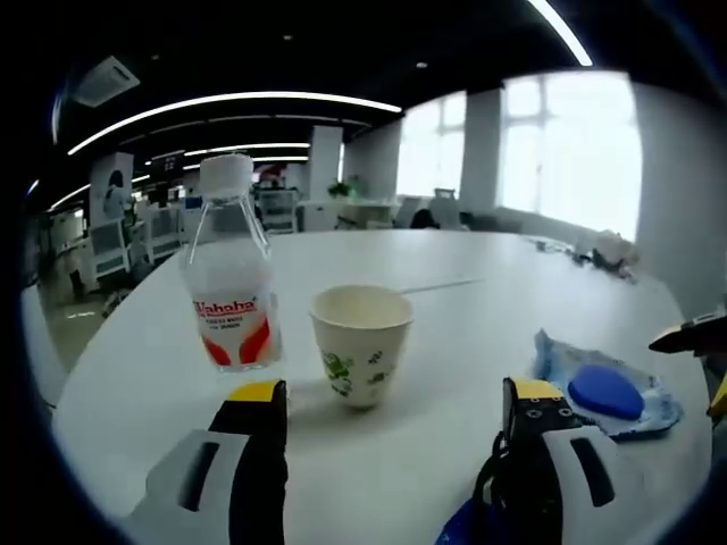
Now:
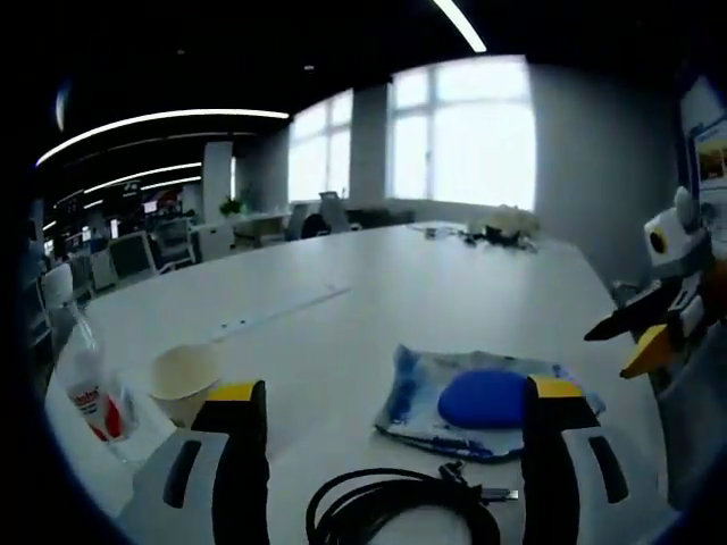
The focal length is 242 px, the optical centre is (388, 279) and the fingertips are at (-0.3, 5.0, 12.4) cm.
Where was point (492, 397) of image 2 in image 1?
[608, 388]
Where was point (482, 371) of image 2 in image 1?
[599, 367]
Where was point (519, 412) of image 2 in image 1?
[627, 404]
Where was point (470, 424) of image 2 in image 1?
[594, 406]
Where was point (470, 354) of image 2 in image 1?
[590, 352]
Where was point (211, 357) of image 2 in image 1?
[401, 299]
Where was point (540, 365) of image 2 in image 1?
[640, 373]
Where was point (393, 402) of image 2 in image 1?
[536, 375]
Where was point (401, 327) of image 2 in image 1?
[520, 325]
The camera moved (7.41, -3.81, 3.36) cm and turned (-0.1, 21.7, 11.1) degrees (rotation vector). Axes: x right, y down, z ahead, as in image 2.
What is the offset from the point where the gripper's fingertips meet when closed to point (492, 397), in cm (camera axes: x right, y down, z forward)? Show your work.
Same point in image 1: (608, 388)
Lens distortion: significant, but it mostly cancels in the depth
Without the rotation = (608, 388) rotated by (0.1, -21.7, -11.1) degrees = (491, 337)
Disparity in y = 337 - 397 = -60 px
Pixels from centre = 337 - 279 = 58 px
Depth = (focal length * move down - pixels from centre * move ahead) / disparity = (242 * (-3.81) - 58 * 3.36) / (-60) = (-922.02 - 194.88) / (-60) = -1116.9 / (-60) = 18.6 cm
Right of the camera ~ 9.4 cm
Down from the camera ~ 10.7 cm
From the fingertips = (right, down, depth) - fingertips = (9.4, 10.7, 18.6) - (-0.3, 5.0, 12.4) = (9.7, 5.7, 6.2) cm
Between the fingers? no
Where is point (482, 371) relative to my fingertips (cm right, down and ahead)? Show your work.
Same point in image 1: (599, 367)
Lens distortion: significant, but it mostly cancels in the depth
Without the rotation = (599, 367) rotated by (0.1, -21.7, -11.1) degrees = (483, 323)
Disparity in y = 323 - 371 = -48 px
Pixels from centre = 323 - 279 = 44 px
Depth = (focal length * move down - pixels from centre * move ahead) / disparity = (242 * (-3.81) - 44 * 3.36) / (-48) = (-922.02 - 147.84) / (-48) = -1069.86 / (-48) = 22.3 cm
Right of the camera ~ 9.7 cm
Down from the camera ~ 9.5 cm
From the fingertips = (right, down, depth) - fingertips = (9.7, 9.5, 22.3) - (-0.3, 5.0, 12.4) = (10.0, 4.5, 9.9) cm
Between the fingers? no
